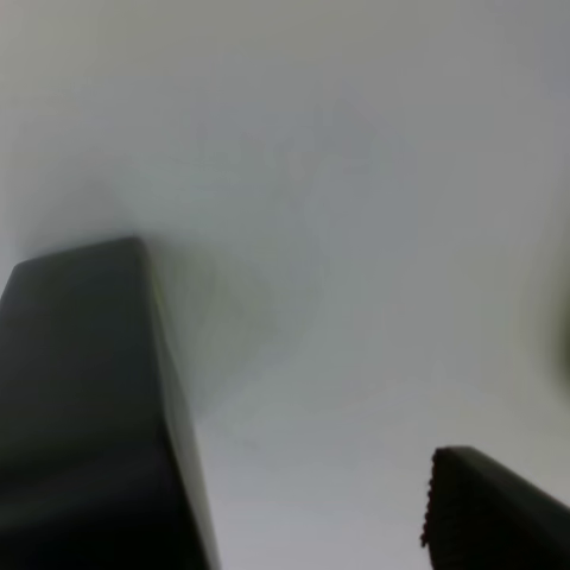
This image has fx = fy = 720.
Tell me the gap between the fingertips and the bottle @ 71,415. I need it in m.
0.038
